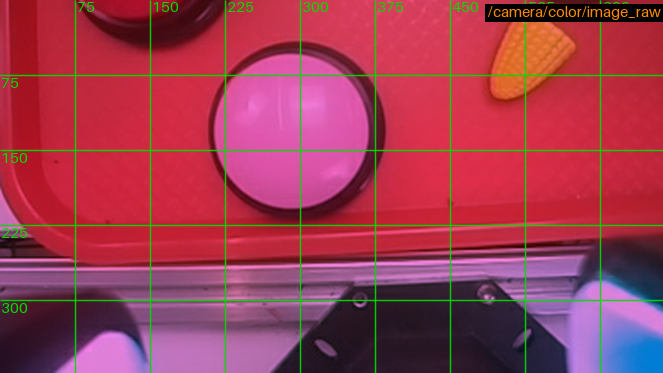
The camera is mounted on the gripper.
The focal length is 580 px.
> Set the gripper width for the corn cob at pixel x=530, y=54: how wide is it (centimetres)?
Close to 3 centimetres.
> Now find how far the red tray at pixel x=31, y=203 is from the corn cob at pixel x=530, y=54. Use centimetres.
Approximately 25 centimetres.
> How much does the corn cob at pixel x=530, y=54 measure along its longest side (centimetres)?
4 centimetres, roughly.
